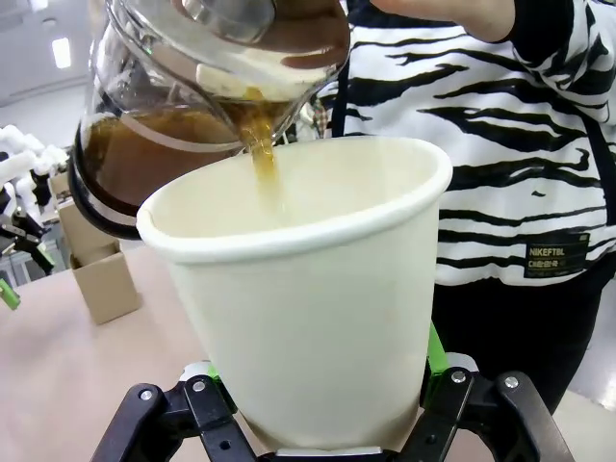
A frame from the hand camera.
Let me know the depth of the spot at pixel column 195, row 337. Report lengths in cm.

39.8 cm.

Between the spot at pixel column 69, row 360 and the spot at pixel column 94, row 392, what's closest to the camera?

The spot at pixel column 94, row 392.

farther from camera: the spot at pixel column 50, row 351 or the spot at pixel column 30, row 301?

The spot at pixel column 30, row 301.

